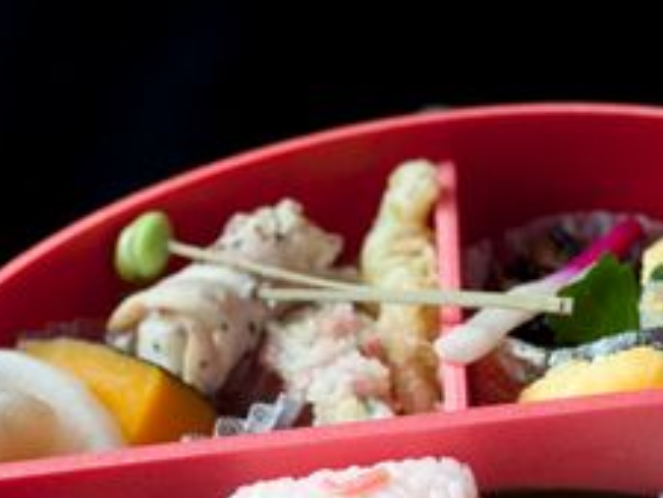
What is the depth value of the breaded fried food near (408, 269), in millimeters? 453 millimeters
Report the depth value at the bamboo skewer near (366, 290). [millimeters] 438 millimeters
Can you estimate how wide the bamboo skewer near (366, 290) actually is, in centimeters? 0.3 centimeters
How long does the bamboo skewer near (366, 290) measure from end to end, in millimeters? 69 millimeters
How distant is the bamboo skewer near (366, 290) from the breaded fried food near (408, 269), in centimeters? 1.8 centimeters
